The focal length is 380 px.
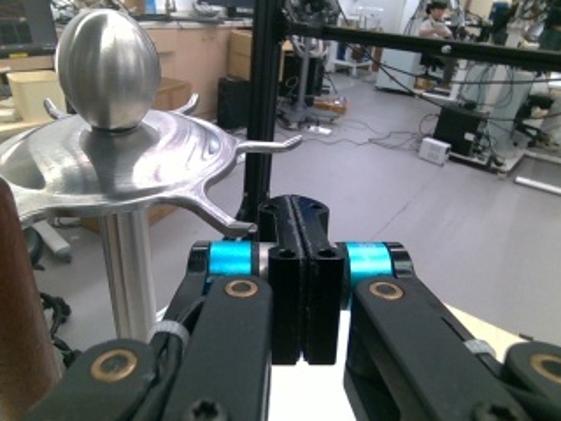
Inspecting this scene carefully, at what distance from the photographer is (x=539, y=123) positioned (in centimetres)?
366.2

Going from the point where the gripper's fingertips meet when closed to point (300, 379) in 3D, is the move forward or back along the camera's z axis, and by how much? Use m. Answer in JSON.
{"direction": "forward", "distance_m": 0.390}

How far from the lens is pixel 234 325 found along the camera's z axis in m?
0.06

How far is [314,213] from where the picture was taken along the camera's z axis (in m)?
0.11

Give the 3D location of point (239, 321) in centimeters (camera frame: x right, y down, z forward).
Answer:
(-0.7, 1.8, 6.2)

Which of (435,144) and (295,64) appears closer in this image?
(435,144)

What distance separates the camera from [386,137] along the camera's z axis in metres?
3.51

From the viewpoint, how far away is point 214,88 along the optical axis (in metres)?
3.23

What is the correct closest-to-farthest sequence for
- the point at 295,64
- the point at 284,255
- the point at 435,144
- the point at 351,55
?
the point at 284,255
the point at 435,144
the point at 295,64
the point at 351,55

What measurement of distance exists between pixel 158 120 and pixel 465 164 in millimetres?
3328

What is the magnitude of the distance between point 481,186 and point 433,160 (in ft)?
1.44

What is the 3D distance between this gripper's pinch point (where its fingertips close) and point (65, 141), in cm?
7.9

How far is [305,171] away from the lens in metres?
2.69

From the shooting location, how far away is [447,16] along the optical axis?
4052 millimetres

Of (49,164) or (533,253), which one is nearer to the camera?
(49,164)

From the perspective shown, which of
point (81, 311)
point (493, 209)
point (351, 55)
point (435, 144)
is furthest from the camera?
point (351, 55)

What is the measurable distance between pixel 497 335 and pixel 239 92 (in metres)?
2.87

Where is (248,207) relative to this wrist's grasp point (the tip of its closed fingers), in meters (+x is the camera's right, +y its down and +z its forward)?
(-0.137, -0.017, 1.433)

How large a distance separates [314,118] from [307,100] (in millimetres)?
403

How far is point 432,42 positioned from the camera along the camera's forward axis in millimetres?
1095

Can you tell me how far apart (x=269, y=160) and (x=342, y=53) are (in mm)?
4287

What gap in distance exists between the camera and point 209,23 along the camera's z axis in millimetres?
2974

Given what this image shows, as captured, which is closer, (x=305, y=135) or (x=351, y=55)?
(x=305, y=135)

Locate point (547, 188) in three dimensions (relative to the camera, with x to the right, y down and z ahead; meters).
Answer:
(1.868, -0.153, 2.796)

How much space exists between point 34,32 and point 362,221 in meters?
1.79

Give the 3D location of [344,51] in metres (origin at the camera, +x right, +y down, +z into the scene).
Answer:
(0.856, -2.148, 5.198)

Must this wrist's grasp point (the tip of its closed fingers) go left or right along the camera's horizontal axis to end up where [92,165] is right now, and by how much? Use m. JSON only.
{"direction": "left", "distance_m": 0.060}
